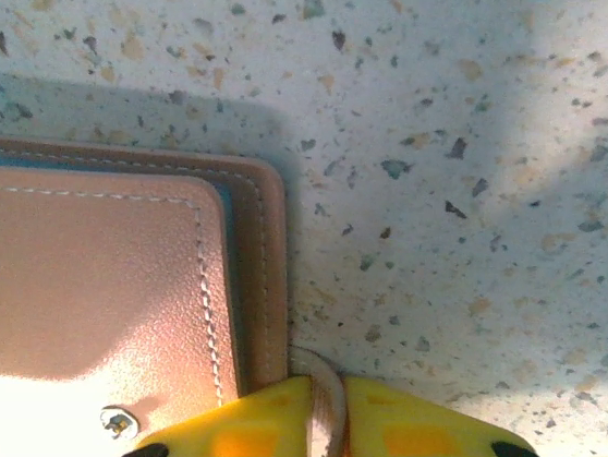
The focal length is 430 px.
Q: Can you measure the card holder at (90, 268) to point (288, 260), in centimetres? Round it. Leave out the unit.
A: 4
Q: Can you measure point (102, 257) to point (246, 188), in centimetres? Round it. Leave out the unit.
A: 3
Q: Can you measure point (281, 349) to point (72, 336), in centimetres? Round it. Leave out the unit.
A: 4
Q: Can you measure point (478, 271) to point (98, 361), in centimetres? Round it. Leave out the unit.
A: 8
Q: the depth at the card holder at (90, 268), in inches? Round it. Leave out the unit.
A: 3
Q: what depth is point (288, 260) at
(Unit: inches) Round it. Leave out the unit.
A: 3
